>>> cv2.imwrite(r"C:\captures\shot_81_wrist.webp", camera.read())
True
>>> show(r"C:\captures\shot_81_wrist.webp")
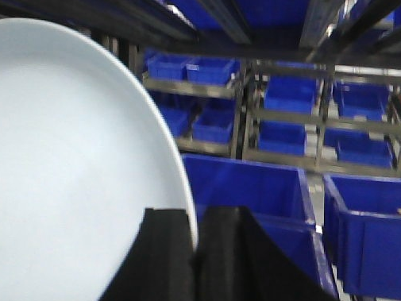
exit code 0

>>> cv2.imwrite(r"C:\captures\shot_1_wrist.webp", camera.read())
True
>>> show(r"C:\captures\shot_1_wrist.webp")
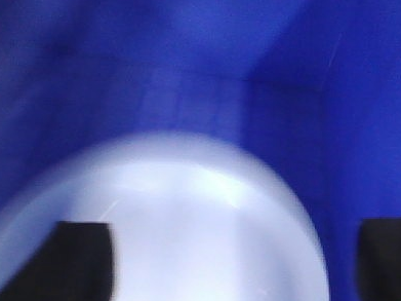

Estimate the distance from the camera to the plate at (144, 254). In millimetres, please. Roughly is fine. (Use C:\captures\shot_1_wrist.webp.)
The camera's distance to the plate at (144, 254) comes out to 317 mm.
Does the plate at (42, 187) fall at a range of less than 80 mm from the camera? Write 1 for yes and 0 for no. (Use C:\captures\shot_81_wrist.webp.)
0
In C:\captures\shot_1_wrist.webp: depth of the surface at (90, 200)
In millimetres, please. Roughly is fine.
The range from the camera to the surface at (90, 200) is 334 mm.
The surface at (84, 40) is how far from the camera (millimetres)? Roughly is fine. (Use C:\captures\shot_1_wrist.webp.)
The surface at (84, 40) has a depth from the camera of 441 mm.
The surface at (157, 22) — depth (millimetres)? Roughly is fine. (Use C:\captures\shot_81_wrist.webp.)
In camera coordinates, the surface at (157, 22) has a depth of 729 mm.
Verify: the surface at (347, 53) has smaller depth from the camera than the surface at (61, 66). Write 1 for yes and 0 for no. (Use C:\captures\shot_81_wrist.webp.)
0
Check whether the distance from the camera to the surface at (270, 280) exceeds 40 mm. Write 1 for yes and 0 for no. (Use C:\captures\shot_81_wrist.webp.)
1
